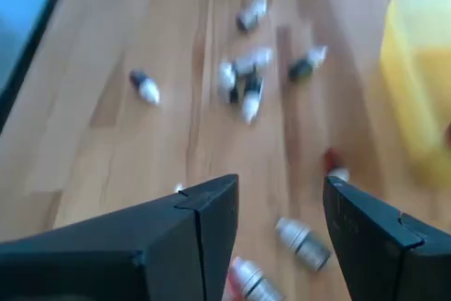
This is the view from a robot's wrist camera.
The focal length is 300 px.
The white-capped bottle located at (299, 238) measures 2.2 cm across.
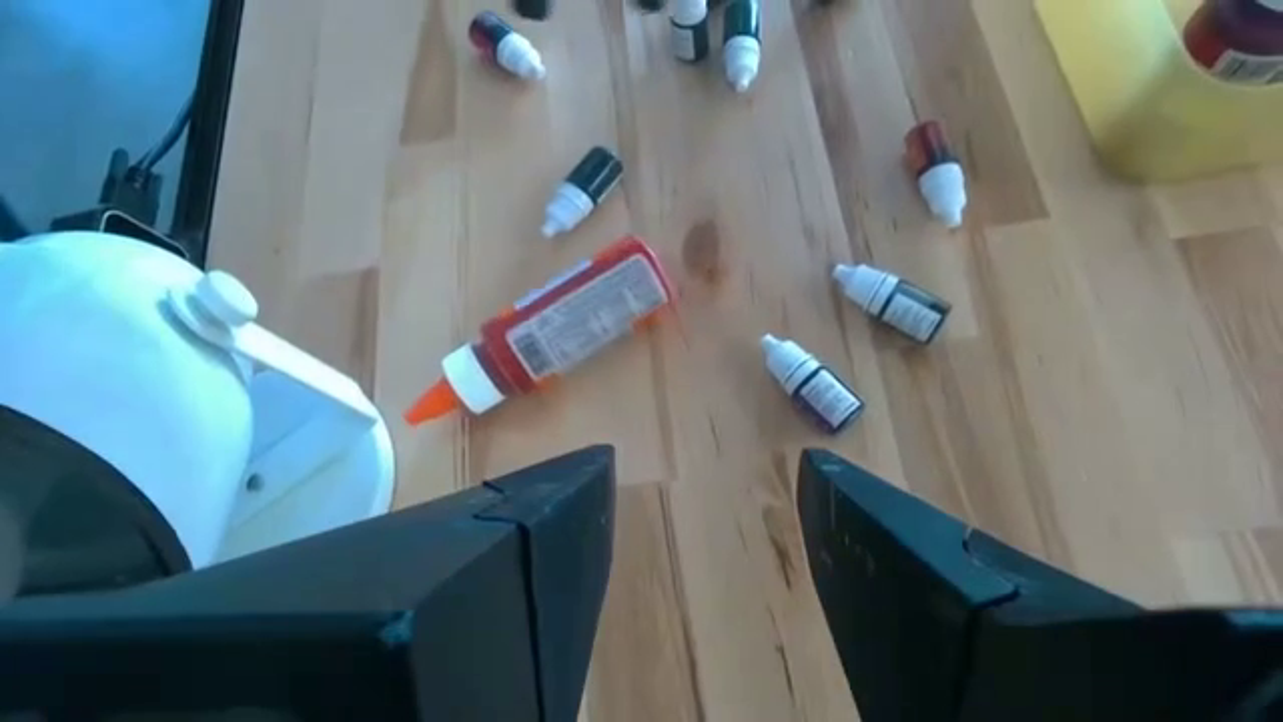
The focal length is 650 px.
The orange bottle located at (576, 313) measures 3.3 cm across.
